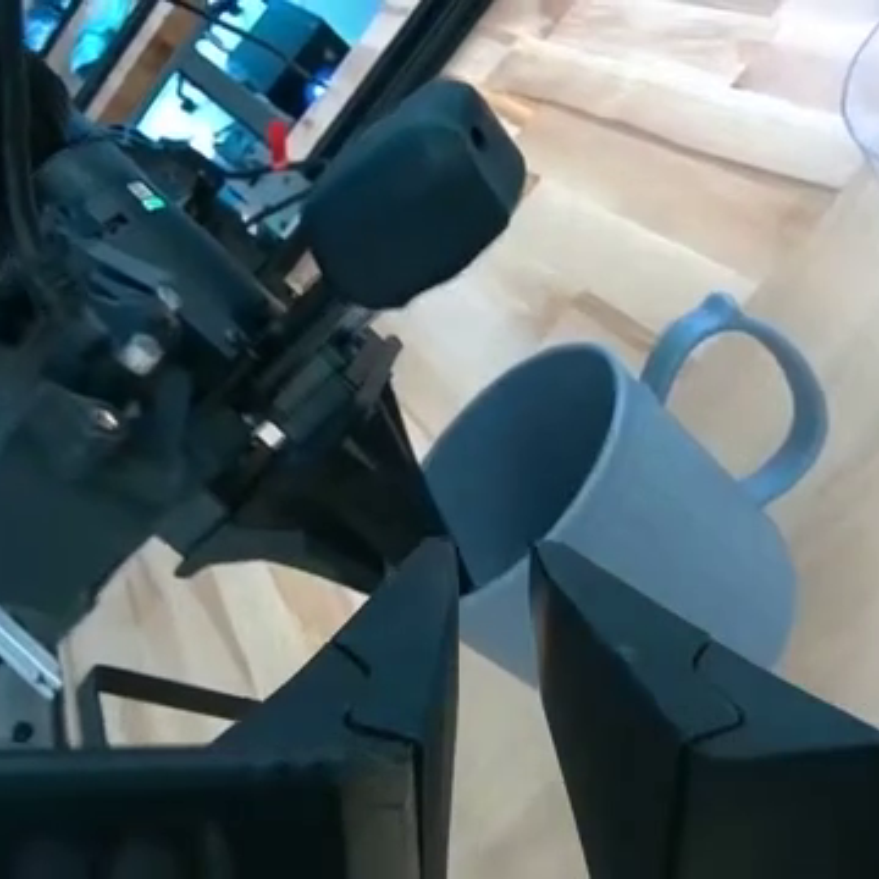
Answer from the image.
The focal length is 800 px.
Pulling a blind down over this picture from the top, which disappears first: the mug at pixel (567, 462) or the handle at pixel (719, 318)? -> the handle
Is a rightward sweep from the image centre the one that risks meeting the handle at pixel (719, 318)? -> yes
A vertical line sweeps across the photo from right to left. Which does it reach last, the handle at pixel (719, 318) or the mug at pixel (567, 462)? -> the mug
